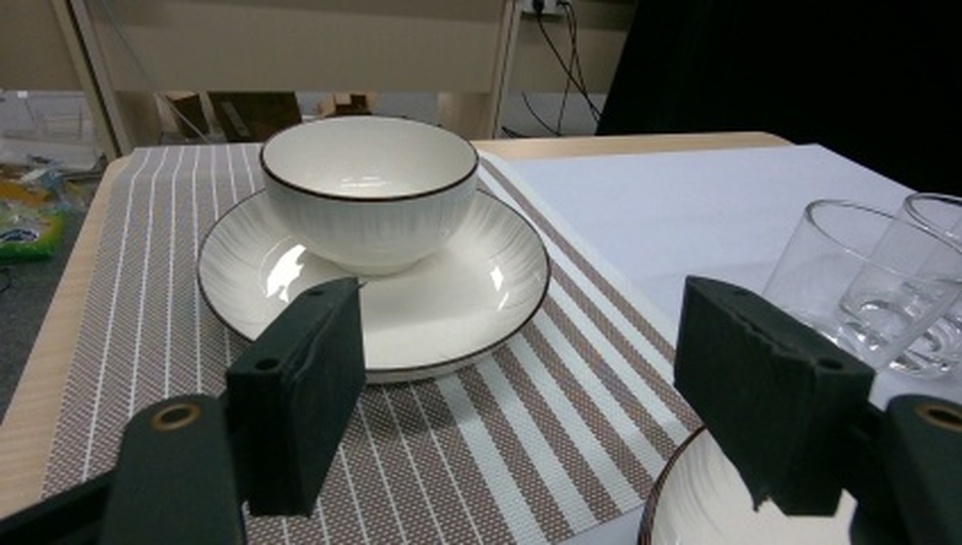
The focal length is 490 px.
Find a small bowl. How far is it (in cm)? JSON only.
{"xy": [368, 175], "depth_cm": 31.1}
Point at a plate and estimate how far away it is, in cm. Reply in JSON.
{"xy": [445, 309], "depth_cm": 27.0}
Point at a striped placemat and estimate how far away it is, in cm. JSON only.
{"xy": [502, 453], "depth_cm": 21.1}
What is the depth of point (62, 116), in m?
1.672
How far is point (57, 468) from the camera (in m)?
0.184
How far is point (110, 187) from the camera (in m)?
0.371
